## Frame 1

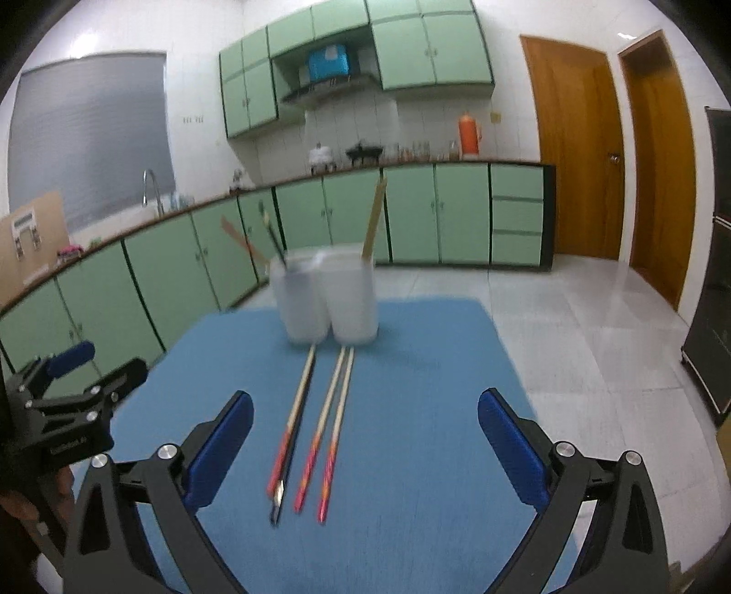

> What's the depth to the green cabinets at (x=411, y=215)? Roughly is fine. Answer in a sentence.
The green cabinets at (x=411, y=215) have a depth from the camera of 186 cm.
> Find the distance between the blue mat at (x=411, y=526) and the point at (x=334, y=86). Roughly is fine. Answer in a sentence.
In the real scene, the blue mat at (x=411, y=526) and the point at (x=334, y=86) are separated by 237 cm, point to point.
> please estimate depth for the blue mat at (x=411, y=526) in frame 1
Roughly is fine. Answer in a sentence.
The picture puts the blue mat at (x=411, y=526) in frame 1 at a depth of 17 cm.
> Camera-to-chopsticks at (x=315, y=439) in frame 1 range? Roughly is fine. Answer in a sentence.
The chopsticks at (x=315, y=439) in frame 1 lies at roughly 25 cm from the camera.
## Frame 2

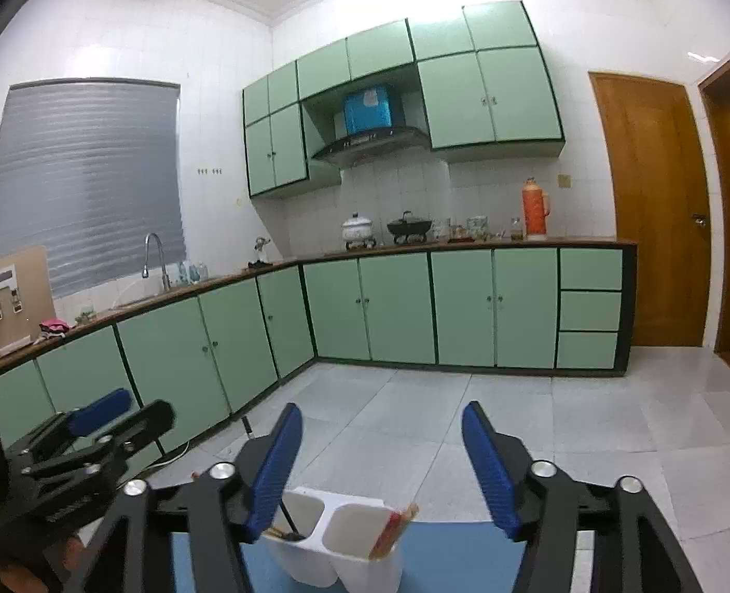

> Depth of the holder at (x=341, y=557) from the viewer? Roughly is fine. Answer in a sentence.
The scene depth at the holder at (x=341, y=557) is 22 cm.
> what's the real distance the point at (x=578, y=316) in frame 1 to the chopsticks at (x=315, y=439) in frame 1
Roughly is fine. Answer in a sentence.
The actual distance between the point at (x=578, y=316) in frame 1 and the chopsticks at (x=315, y=439) in frame 1 is close to 153 cm.
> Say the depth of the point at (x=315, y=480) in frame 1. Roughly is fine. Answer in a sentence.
Looking through the camera, the point at (x=315, y=480) in frame 1 is about 22 cm away.
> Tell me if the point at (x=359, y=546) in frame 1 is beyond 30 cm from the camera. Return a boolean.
False
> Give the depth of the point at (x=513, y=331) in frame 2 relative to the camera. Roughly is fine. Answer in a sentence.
The depth of the point at (x=513, y=331) in frame 2 is 165 cm.
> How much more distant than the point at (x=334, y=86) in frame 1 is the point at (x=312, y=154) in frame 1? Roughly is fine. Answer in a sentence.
The depth offset of the point at (x=312, y=154) in frame 1 relative to the point at (x=334, y=86) in frame 1 is 45 cm.
